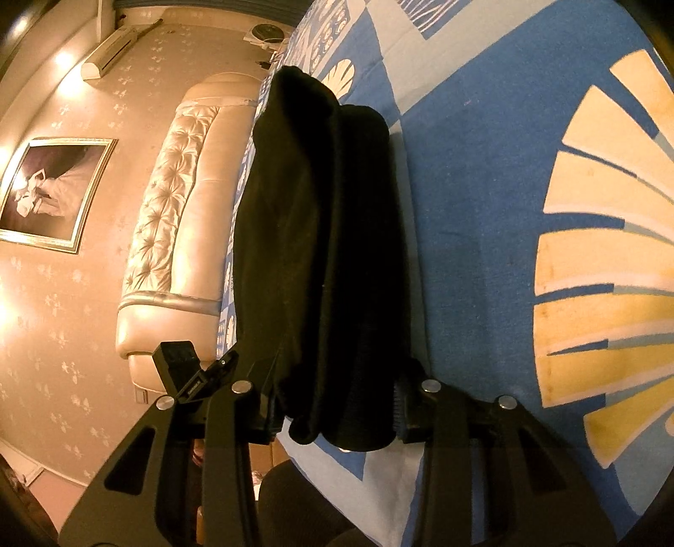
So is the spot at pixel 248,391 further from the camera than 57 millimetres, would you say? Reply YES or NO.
YES

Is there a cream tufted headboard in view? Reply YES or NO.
YES

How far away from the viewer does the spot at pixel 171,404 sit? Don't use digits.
sixty-two millimetres

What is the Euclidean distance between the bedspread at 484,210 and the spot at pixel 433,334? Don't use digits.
fifty-one millimetres

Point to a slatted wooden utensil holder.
not in view

